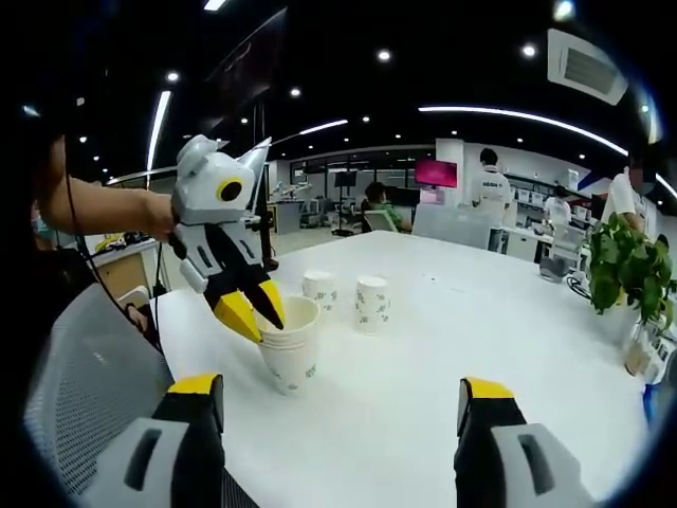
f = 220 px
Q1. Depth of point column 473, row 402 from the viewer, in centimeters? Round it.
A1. ~7 centimeters.

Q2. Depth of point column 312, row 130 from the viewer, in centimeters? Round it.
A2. ~429 centimeters.

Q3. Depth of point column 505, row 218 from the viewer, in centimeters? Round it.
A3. ~221 centimeters.

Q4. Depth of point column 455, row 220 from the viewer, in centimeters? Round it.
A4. ~106 centimeters.

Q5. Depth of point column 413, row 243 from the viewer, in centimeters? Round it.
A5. ~101 centimeters.

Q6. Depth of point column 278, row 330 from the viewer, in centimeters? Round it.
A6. ~21 centimeters.

